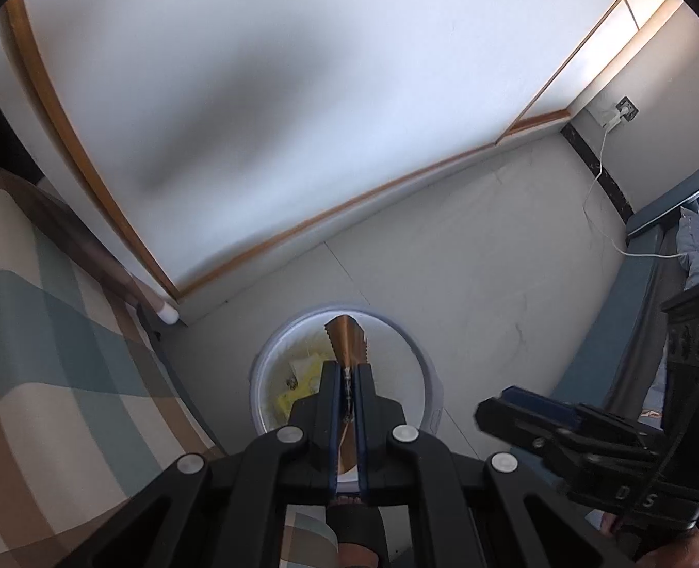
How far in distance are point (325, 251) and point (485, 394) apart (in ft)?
1.459

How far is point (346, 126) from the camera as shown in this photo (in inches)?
12.77

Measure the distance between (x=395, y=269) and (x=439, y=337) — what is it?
16.6 cm

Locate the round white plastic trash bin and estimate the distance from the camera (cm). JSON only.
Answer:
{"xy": [421, 358], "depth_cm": 34.7}

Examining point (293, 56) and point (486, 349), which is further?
point (486, 349)

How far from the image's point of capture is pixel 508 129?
0.681m

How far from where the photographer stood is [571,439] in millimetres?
105

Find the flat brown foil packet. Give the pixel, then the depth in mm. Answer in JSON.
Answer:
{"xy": [346, 352], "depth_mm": 122}

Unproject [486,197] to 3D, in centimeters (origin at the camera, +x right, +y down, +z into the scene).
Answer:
(37.2, -23.7, 78.9)

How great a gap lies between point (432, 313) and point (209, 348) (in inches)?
17.26

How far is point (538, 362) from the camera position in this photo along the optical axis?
65.3 cm

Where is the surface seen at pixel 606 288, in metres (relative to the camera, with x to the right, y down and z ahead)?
(0.866, 0.004, 0.810)

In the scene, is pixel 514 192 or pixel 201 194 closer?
pixel 201 194

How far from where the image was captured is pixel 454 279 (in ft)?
2.213

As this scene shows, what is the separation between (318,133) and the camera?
1.006ft

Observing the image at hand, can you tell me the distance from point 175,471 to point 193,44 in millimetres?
212

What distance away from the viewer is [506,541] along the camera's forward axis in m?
0.043

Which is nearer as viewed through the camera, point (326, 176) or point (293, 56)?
point (293, 56)

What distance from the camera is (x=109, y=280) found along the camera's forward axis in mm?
267
